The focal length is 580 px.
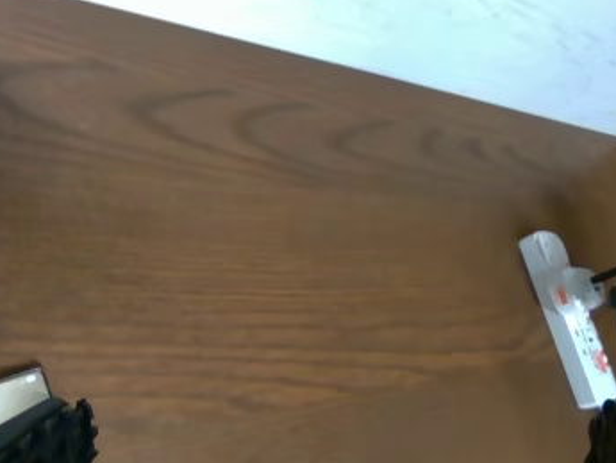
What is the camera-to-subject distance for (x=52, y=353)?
14.56 inches

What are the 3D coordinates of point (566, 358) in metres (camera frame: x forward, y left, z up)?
(0.640, -0.294, -0.144)

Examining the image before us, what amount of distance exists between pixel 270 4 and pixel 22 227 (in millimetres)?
305

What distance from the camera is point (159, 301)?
1.382 ft

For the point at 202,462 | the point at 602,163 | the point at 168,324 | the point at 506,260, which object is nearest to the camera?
the point at 202,462

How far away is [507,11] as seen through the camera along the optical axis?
629 mm

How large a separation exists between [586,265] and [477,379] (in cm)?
31.2

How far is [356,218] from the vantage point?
0.564m

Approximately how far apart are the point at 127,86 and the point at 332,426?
12.60 inches

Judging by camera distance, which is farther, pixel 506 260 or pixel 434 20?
pixel 506 260

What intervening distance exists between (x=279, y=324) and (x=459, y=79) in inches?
17.27

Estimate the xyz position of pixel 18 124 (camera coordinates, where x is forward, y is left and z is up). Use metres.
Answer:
(0.421, 0.204, 0.076)

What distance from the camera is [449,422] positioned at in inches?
20.39

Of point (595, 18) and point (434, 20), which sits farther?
point (595, 18)

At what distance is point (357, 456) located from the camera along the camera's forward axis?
45.4 cm

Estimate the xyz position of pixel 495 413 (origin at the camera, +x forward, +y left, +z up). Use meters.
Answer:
(0.556, -0.183, -0.178)

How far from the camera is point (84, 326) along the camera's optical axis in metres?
0.387

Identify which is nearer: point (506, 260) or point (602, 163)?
point (506, 260)

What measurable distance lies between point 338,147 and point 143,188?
21.8cm

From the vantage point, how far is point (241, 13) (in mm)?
552

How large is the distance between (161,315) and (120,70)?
0.211 m

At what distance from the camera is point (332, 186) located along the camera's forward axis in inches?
22.24

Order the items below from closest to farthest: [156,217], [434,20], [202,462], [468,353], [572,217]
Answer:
[202,462] → [156,217] → [468,353] → [434,20] → [572,217]
